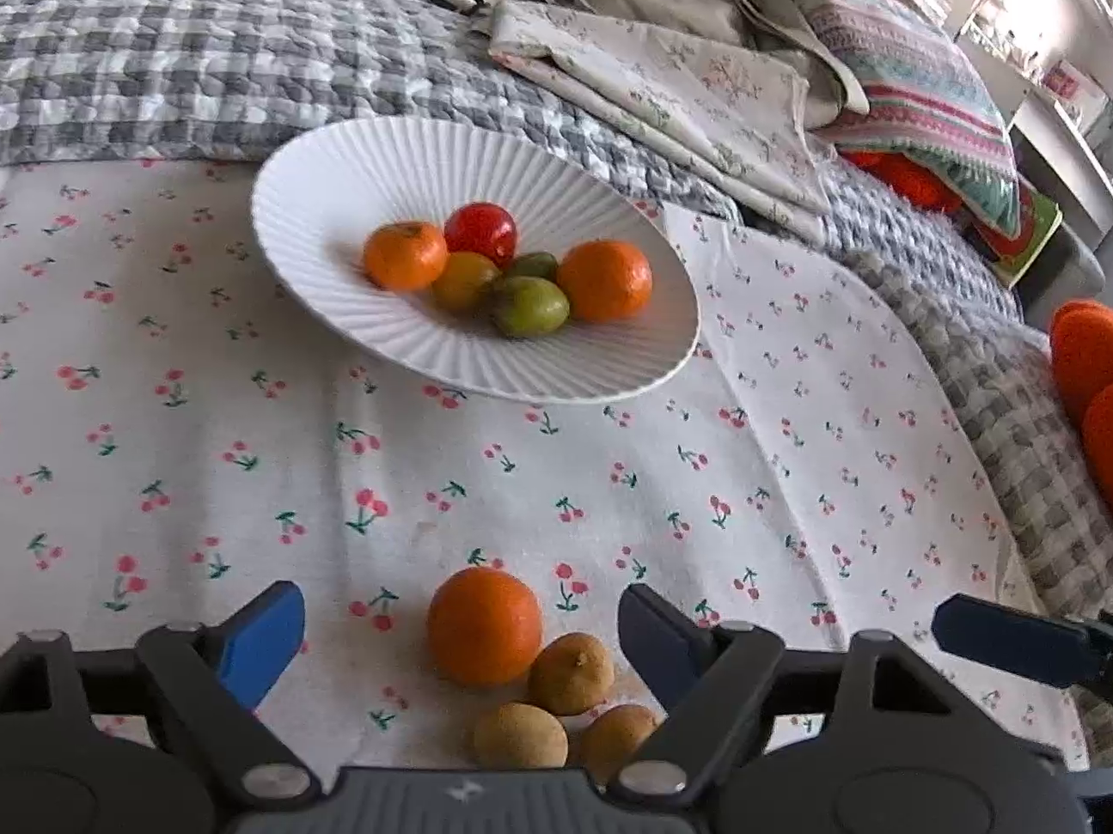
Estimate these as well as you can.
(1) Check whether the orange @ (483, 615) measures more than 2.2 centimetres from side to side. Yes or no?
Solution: yes
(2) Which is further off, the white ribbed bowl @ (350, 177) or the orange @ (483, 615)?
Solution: the white ribbed bowl
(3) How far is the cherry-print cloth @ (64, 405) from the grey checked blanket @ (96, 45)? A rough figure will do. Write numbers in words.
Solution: twenty-four centimetres
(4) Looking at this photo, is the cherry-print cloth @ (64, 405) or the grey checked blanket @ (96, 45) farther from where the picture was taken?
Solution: the grey checked blanket
